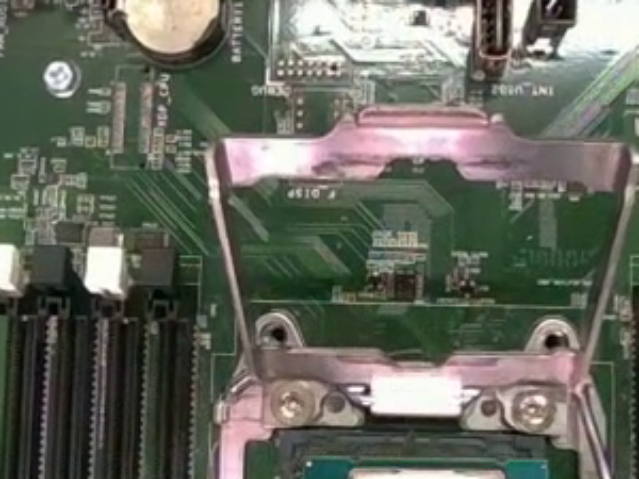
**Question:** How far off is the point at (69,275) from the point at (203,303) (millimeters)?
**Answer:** I'd say 27 millimeters.

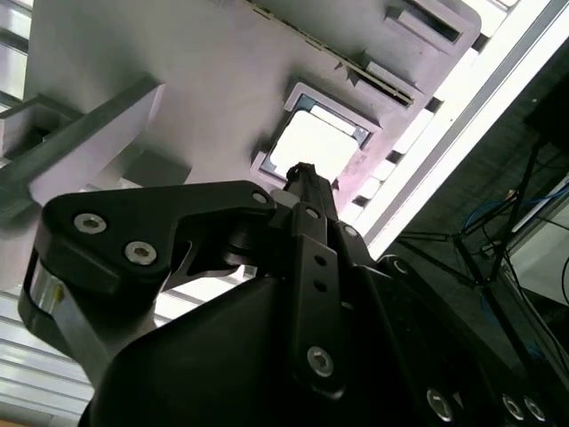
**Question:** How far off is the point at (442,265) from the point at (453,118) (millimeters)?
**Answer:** I'd say 904 millimeters.

